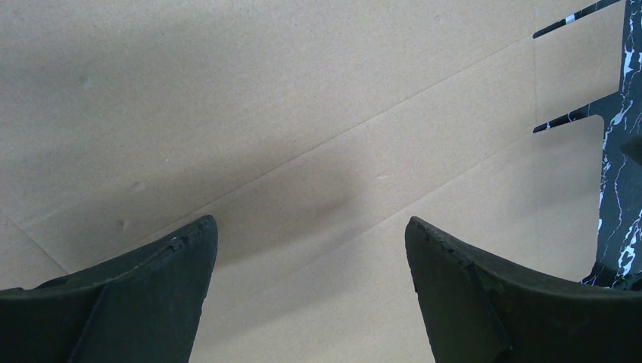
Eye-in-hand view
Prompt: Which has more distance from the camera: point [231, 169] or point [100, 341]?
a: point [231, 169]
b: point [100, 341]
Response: a: point [231, 169]

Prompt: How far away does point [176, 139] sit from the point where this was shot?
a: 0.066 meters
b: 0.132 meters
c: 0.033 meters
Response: b: 0.132 meters

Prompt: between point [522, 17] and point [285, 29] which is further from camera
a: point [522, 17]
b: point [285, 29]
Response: a: point [522, 17]

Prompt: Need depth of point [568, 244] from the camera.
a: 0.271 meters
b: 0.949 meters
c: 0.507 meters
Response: a: 0.271 meters

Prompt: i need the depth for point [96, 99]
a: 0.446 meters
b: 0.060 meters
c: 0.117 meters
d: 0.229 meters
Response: c: 0.117 meters

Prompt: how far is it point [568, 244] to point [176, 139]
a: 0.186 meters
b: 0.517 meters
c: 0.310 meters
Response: c: 0.310 meters

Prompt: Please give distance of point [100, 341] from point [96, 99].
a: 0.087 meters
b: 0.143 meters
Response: a: 0.087 meters

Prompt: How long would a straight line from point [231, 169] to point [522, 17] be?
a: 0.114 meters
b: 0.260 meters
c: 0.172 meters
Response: c: 0.172 meters

